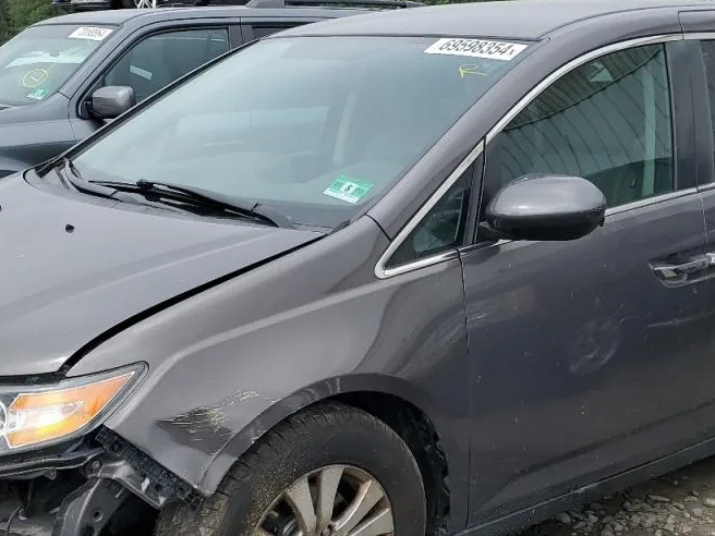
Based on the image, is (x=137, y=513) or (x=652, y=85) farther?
(x=652, y=85)

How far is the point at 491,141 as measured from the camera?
3.15 m

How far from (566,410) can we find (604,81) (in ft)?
3.41

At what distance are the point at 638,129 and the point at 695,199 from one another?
0.31 meters

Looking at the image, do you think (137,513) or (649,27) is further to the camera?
(649,27)

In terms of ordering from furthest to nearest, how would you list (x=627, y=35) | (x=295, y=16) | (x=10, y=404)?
(x=295, y=16)
(x=627, y=35)
(x=10, y=404)

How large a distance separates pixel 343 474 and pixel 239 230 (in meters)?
0.71

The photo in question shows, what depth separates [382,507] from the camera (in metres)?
2.90

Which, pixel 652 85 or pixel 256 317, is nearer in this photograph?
pixel 256 317

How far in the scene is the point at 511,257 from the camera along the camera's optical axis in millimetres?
3127

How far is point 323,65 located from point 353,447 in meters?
1.54

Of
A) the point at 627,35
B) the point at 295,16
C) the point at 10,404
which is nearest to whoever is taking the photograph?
the point at 10,404

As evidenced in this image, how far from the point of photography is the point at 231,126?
3732 mm

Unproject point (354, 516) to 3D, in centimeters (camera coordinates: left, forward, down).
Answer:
(1, 284, 65)

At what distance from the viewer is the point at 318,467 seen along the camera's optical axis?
107 inches

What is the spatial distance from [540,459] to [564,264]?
58cm

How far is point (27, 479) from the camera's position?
2548 millimetres

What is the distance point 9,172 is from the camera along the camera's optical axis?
19.7 ft

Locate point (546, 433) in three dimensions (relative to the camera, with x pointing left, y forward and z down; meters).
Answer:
(-0.56, 3.25, 0.49)

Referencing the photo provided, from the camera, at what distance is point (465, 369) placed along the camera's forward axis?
3.01 meters

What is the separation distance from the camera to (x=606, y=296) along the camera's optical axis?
3338mm

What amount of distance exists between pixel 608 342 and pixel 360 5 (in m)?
5.90

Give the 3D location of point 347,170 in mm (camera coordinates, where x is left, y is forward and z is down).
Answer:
(30, 3201, -277)
